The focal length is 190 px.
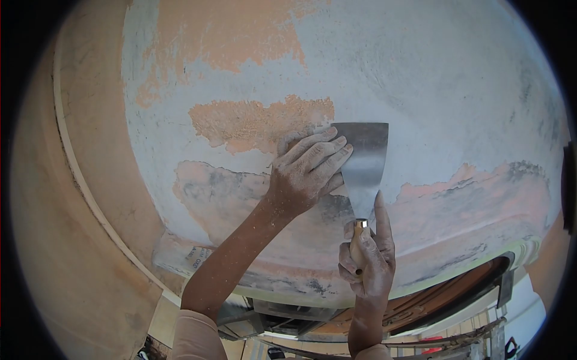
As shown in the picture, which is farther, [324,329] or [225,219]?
[324,329]

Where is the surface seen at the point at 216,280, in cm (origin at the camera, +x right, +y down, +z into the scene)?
(-11.6, 13.9, 23.6)

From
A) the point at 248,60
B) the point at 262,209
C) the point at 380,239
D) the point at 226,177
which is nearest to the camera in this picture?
the point at 248,60

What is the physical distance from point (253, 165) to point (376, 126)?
0.594 ft

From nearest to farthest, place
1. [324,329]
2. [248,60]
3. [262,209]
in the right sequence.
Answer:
1. [248,60]
2. [262,209]
3. [324,329]

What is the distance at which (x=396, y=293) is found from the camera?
309 mm

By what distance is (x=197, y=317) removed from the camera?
0.661ft

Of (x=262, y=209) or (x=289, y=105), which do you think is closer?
(x=289, y=105)

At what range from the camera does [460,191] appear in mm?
245

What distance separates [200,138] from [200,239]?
11.78 inches

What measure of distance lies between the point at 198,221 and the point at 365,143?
378 mm

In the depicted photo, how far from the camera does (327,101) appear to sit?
20.2cm

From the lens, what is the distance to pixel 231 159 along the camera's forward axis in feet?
0.888

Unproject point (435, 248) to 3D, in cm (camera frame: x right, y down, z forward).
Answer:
(34.9, 14.9, 33.6)

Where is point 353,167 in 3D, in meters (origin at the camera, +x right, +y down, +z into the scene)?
(0.072, -0.025, 0.214)

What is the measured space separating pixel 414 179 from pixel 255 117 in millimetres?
255

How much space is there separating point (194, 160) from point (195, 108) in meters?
0.094

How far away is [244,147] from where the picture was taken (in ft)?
0.835

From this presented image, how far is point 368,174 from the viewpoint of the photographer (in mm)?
210

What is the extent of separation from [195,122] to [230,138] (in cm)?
6.3

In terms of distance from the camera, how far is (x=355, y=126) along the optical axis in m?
0.210

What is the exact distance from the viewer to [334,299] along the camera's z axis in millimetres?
372
